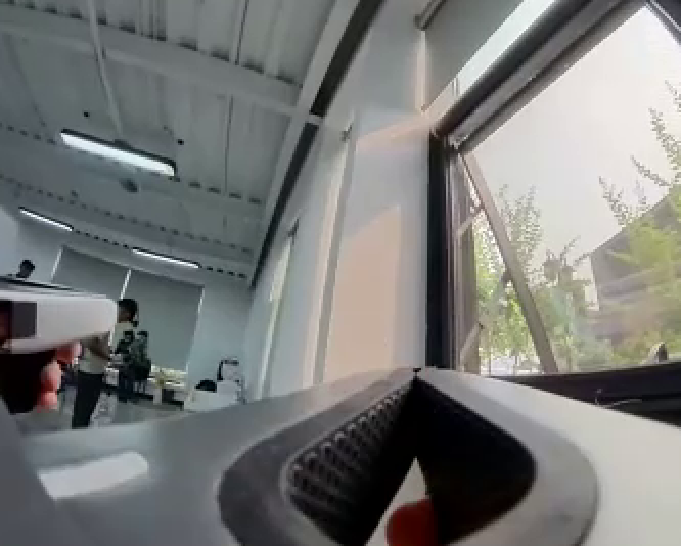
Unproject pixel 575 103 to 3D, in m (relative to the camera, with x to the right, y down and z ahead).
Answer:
(0.554, -0.400, 0.527)

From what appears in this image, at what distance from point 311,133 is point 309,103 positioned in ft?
1.40

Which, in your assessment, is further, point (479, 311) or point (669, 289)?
point (479, 311)

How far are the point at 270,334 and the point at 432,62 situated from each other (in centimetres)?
269.8

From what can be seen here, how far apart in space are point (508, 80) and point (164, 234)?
459.0 centimetres

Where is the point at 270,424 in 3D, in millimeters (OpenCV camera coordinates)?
(-18, 38, 78)

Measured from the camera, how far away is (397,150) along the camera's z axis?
80.4 cm

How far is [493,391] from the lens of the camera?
3.35 inches

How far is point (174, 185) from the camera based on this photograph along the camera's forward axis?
3.25m

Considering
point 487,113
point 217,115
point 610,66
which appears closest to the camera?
point 610,66

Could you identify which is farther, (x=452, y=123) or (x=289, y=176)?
(x=289, y=176)

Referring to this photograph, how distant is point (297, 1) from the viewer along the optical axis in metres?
1.32

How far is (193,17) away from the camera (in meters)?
1.47

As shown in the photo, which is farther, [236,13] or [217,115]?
[217,115]

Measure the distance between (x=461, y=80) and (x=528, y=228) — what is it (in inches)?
18.96

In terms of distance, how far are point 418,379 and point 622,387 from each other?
38.9cm

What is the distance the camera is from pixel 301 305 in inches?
59.57

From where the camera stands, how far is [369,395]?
9.4cm

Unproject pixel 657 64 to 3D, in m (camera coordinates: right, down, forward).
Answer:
(0.630, -0.411, 0.324)

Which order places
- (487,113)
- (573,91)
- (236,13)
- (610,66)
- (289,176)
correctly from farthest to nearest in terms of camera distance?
(289,176) → (236,13) → (487,113) → (573,91) → (610,66)

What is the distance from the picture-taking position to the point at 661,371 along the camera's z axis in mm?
243

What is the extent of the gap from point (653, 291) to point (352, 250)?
2.246ft

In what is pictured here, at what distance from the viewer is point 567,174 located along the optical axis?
0.60 meters
